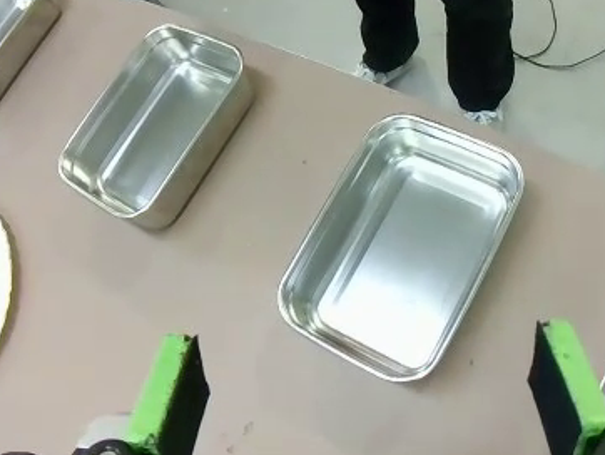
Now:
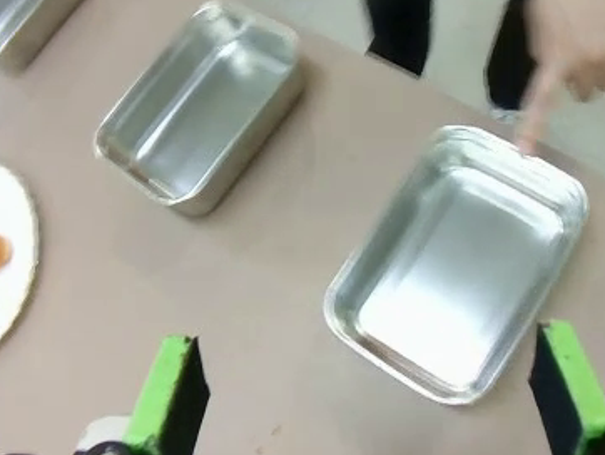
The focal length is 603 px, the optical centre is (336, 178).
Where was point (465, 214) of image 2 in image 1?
[413, 202]
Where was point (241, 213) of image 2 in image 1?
[200, 221]
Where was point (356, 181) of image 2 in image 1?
[307, 181]
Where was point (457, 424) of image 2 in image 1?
[412, 403]
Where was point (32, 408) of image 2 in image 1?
[19, 426]
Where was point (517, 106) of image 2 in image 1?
[491, 104]
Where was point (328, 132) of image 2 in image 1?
[278, 137]
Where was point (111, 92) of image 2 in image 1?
[75, 119]
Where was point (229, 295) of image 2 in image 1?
[194, 300]
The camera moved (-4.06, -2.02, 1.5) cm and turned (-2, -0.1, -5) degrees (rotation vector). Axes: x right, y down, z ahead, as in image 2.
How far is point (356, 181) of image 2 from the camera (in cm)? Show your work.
Same point in image 1: (307, 181)
Lens distortion: small
With the camera's turn undone = (307, 181) rotated by (2, 0.1, 5) degrees = (309, 157)
Parallax in x = 309 - 356 = -47 px
Pixels from centre = 309 - 336 = -27 px
Depth = (focal length * move right - pixels from centre * move ahead) / parallax = (603 * (-4.06) - (-27) * 1.5) / (-47) = (-2448.18 - (-40.5)) / (-47) = -2407.68 / (-47) = 51.2 cm
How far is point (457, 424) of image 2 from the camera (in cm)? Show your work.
Same point in image 1: (412, 403)
Lens distortion: too large to triangulate
Depth by eye: about 41.2 cm
